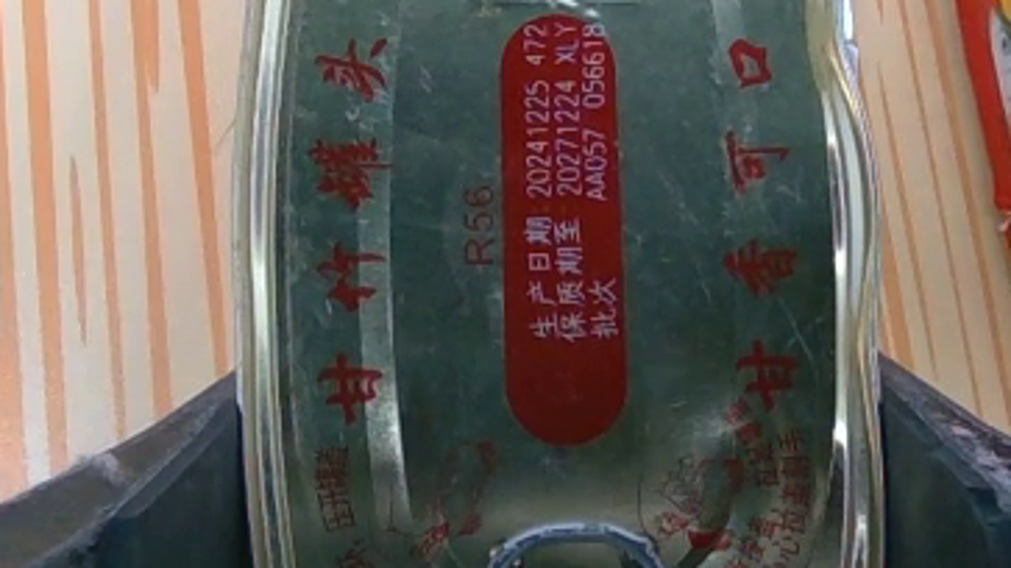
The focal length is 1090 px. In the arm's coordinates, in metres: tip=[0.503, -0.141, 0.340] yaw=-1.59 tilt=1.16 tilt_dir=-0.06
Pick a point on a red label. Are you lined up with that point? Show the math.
Red label: at (561, 126)
Going straight down, the gripper lands at: (570, 364)
Error right in the picture ≈ -0.003 m
Error up in the picture ≈ 0.018 m
Picture right, in the arm's axes = (cos(yaw), sin(yaw)) = (cos(-1.59), sin(-1.59)) = (-0.019, -1.000)
Picture up, in the arm's axes = (-sin(yaw), cos(yaw)) = (1.000, -0.019)
Move = error right × picture right + error up × picture up = -0.003 × (-0.019, -1.000) + 0.018 × (1.000, -0.019) = (0.018, 0.003) m
New position = tip + move = (0.503, -0.141) + (0.018, 0.003) = (0.521, -0.138) m
Distance to move = √(0.018² + 0.003²) = 0.018 m
Lined up (within 0.02 m)? 0.018 < 0.02, so yes
